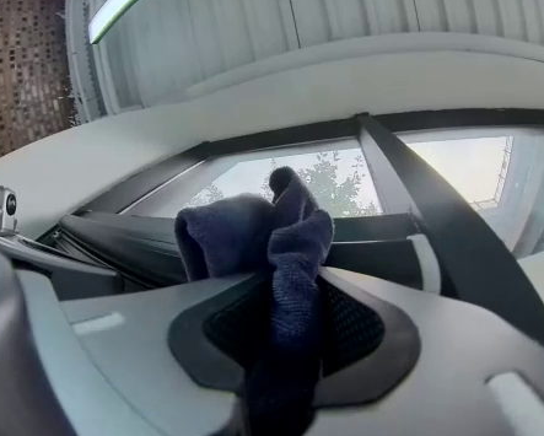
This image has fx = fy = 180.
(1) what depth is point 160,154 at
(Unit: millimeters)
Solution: 820mm
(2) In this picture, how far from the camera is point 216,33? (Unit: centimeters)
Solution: 87.4cm
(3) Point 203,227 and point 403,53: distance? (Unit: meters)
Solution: 1.048m
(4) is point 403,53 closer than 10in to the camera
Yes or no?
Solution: no
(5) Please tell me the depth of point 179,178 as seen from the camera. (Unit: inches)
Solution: 35.2in
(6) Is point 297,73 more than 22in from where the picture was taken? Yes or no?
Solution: yes
